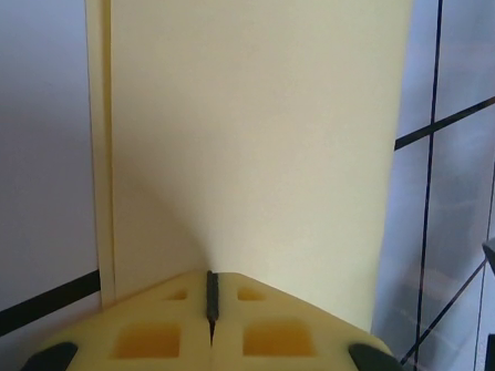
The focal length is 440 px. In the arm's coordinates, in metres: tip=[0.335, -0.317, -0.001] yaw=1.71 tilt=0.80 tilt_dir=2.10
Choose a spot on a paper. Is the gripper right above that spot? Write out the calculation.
Paper: at (259, 26)
Going straight down, the gripper lands at: (211, 293)
Offset right in the image ≈ 0.010 m
Offset up in the image ≈ 0.056 m
Image right, in the arm's axes = (cos(yaw), sin(yaw)) = (cos(1.71), sin(1.71)) = (-0.139, 0.990)
Image up, in the arm's axes = (-sin(yaw), cos(yaw)) = (-0.990, -0.139)
Move = offset right * image right + offset up * image up = 0.010 * (-0.139, 0.990) + 0.056 * (-0.990, -0.139) = (-0.057, 0.002) m
Goal = tip + move = (0.335, -0.317) + (-0.057, 0.002) = (0.278, -0.315) m
Distance to move = sqrt((-0.057)^2 + 0.002^2) = 0.057 m
Lined up (within 0.02 m)? 0.057 >= 0.02, so no
